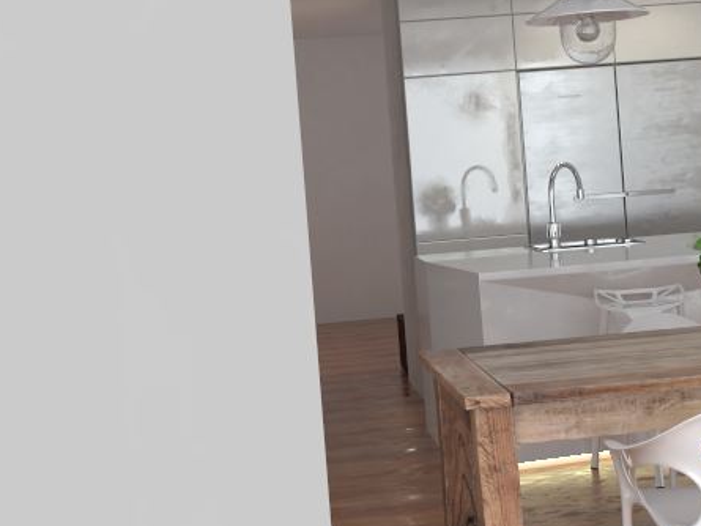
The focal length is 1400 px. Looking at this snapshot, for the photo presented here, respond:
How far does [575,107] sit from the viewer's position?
777 cm

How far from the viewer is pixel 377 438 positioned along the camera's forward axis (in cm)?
699

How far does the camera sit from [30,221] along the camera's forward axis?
171 centimetres

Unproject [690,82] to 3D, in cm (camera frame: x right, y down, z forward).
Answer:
(193, -102, 781)

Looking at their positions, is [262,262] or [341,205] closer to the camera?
[262,262]

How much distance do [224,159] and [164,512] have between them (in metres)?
0.44

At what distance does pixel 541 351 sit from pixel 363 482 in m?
1.89

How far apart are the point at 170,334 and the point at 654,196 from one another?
642 centimetres

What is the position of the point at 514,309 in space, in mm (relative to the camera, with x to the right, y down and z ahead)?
(691, 195, 5882)

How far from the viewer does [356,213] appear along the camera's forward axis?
12320 millimetres

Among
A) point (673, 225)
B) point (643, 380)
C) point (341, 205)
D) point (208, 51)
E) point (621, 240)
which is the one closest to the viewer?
point (208, 51)

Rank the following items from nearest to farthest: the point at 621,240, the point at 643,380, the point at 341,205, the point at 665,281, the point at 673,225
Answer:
the point at 643,380
the point at 665,281
the point at 621,240
the point at 673,225
the point at 341,205

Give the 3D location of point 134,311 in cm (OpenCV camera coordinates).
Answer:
(-26, 6, 173)

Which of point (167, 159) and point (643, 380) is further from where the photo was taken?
point (643, 380)

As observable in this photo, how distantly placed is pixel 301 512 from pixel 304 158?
1058 centimetres

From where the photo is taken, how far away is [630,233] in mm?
7836

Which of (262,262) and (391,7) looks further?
(391,7)

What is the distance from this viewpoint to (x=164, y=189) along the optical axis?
172 centimetres

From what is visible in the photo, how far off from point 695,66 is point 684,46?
5.2 inches

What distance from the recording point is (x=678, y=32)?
7772 millimetres

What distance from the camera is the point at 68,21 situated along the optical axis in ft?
5.58

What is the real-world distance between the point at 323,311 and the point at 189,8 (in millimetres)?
10673

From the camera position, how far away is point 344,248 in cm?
1234
